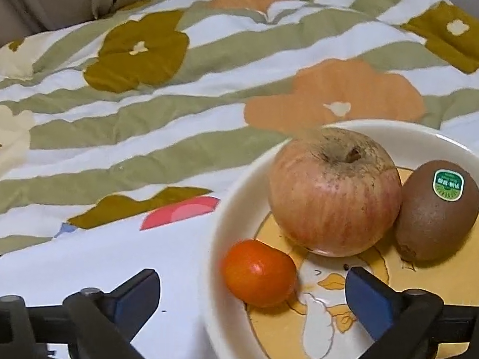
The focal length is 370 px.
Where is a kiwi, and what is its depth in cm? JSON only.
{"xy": [440, 197], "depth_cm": 18.1}
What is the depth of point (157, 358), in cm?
19.4
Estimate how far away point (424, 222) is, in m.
0.182
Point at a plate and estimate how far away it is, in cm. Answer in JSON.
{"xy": [308, 335], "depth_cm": 18.5}
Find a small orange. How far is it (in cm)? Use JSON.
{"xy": [259, 272], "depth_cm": 17.7}
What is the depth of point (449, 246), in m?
0.182
